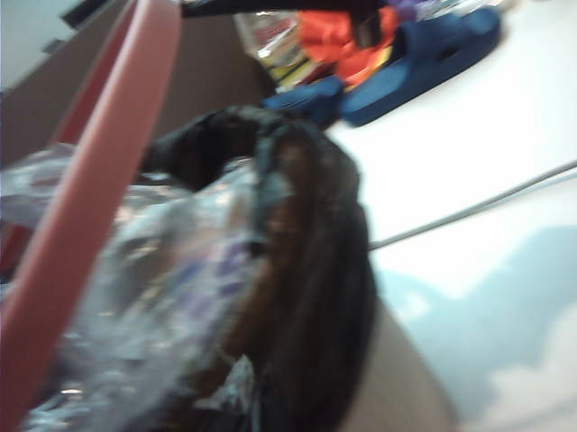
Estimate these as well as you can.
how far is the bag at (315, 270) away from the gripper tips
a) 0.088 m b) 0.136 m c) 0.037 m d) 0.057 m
d
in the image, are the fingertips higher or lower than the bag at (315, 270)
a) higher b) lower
b
